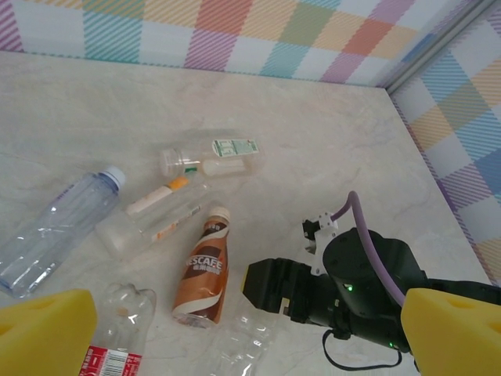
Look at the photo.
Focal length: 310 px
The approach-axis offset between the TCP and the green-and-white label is 15.0 in.
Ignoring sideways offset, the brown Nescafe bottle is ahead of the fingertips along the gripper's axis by 8.2 in.
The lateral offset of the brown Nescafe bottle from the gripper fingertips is 2.1 in left.
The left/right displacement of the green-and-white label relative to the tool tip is 1.3 in left.
